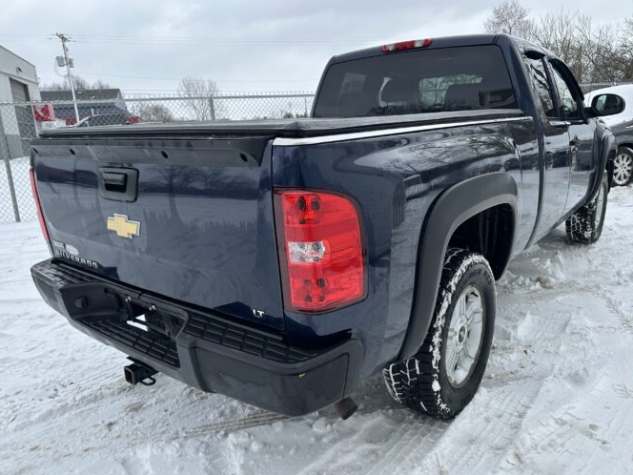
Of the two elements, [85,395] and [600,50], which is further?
[600,50]

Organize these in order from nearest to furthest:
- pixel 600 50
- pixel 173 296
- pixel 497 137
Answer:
pixel 173 296 < pixel 497 137 < pixel 600 50

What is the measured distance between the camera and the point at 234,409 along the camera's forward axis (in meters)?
2.59

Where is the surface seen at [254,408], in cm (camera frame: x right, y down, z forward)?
(-33, 91, 258)

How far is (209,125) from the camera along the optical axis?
6.38ft

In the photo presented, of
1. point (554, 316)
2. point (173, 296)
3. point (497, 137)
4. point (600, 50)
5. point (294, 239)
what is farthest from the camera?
point (600, 50)

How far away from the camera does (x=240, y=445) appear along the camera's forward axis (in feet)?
7.50

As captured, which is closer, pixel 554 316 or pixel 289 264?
pixel 289 264

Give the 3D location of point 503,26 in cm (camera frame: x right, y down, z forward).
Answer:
(1176, -1325, 3029)

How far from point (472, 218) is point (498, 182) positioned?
307 mm

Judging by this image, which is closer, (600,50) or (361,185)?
(361,185)

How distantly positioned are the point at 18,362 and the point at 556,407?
129 inches

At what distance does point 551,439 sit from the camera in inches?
87.4

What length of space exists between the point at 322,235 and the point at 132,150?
0.92m

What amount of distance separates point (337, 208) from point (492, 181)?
110cm

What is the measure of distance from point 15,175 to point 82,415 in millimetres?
13906

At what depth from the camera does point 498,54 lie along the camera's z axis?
3180 millimetres

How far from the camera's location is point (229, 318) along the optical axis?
6.13 ft

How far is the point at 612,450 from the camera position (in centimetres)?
212

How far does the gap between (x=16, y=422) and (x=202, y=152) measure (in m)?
1.98

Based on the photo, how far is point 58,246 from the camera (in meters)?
2.70

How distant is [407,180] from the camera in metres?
1.79

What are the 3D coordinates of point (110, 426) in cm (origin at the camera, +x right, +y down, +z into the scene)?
(-107, 98, 254)
